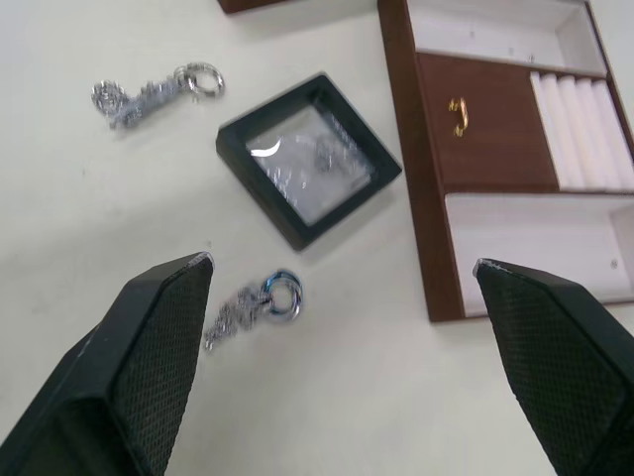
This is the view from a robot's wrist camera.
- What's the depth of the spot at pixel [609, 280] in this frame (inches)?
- 10in
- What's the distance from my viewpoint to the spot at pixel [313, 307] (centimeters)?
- 19cm
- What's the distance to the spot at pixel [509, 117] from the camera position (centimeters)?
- 22cm
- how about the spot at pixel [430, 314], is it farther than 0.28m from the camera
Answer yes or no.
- no
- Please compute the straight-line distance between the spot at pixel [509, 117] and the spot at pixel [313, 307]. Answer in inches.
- 6in
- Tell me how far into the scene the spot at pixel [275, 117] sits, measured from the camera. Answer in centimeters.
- 19cm
